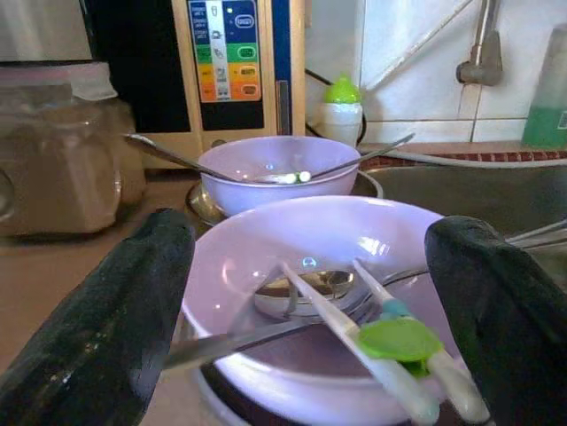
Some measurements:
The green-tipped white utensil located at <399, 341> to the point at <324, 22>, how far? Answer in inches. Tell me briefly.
Somewhere around 20.1 inches.
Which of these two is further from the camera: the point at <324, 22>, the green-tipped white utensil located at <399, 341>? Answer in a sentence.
The point at <324, 22> lies farther out.
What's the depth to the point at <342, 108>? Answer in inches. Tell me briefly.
About 18.1 inches from the camera.
